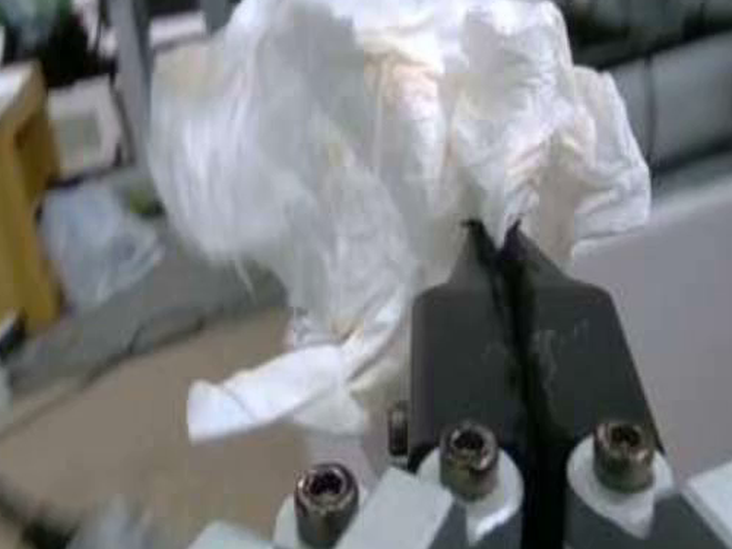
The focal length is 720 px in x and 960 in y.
> I need to know which of point (721, 362) and point (373, 259) is farther from the camera.
point (721, 362)
> Using depth, how far is point (373, 259) from point (713, 317)?
60.3cm
> distance from point (468, 139) to point (379, 64)?
2.3cm
> Need depth of point (713, 317) from the camera.
65.1cm
> How far from point (721, 362) is point (491, 136)?
61.8cm
> How far away from the viewer does point (379, 64) sit?
15.2cm
